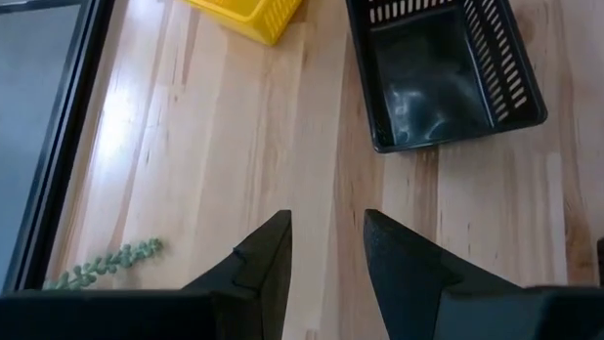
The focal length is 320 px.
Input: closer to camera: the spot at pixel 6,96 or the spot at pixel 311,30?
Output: The spot at pixel 311,30
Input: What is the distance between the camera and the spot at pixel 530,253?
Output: Approx. 0.236 m
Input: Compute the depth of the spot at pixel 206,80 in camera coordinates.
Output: Approx. 0.358 m
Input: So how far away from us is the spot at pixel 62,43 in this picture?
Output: Approx. 1.833 m
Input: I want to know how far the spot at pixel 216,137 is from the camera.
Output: Approx. 0.337 m
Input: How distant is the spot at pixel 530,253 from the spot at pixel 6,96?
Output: Approx. 2.577 m
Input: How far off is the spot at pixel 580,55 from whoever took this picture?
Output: Approx. 0.258 m
